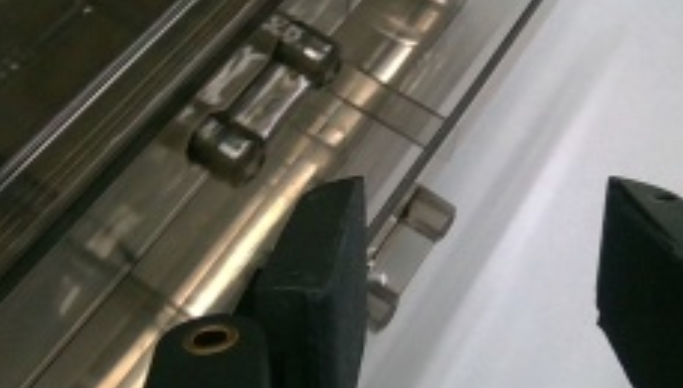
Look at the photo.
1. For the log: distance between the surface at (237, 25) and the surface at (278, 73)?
around 1.8 cm
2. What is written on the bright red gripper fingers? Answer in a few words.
The fingers are black, not red.
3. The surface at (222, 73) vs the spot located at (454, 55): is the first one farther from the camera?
no
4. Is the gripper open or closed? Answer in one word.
Open
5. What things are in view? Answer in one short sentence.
There are two dark gripper fingers, shiny metallic or clear panels with a handle-like fitting, and a pale, plain surface.
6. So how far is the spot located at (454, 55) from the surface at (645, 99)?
around 7.5 cm
